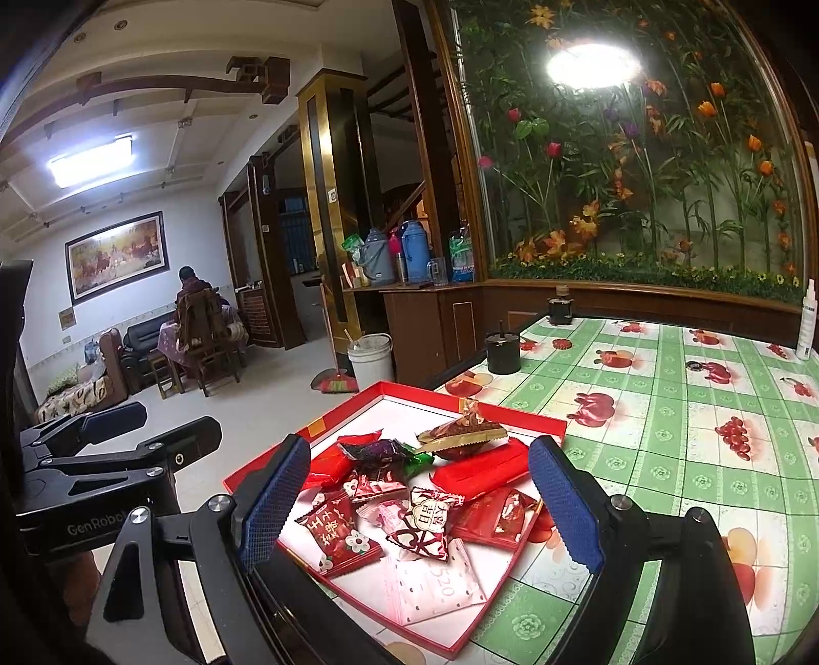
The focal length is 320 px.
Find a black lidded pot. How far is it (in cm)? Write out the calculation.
Position in the image: (503, 353)
Endpoints: (485, 348), (520, 347)
Span in pixels = √((520 − 485)² + (348 − 347)²) = 35 px
Actual span ≈ 5.7 cm
Depth = focal length × actual span / span in pixels = 320 × 5.7 / 35 = 52.1 cm
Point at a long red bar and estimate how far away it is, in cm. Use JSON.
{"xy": [481, 468], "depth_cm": 26.4}
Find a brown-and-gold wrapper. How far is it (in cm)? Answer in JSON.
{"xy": [464, 435], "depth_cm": 27.7}
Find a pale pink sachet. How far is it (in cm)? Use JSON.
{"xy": [435, 583], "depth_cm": 16.5}
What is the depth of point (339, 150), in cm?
193.0
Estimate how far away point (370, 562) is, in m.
0.198
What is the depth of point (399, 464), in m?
0.274
